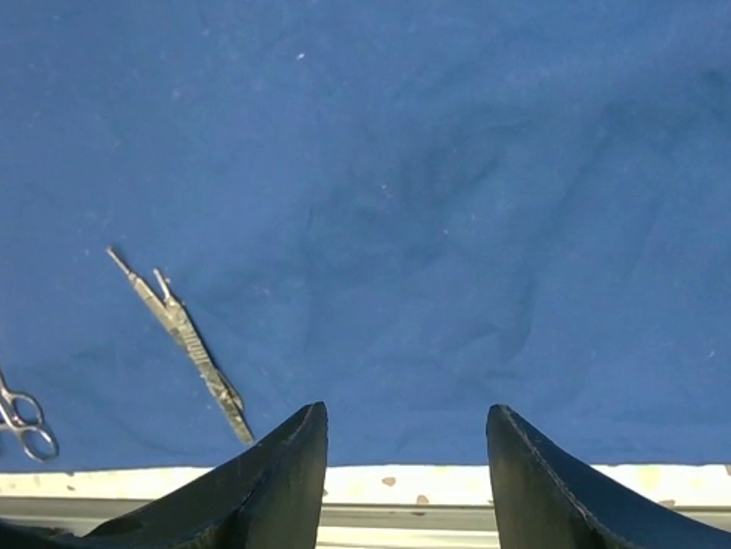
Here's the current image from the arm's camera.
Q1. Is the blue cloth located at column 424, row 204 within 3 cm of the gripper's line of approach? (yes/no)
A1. no

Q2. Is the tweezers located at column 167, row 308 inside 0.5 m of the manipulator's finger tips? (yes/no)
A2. yes

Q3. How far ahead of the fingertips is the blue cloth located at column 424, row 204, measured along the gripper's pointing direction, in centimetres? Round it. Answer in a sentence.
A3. The approach depth from the fingertips to the blue cloth located at column 424, row 204 is about 15 cm.

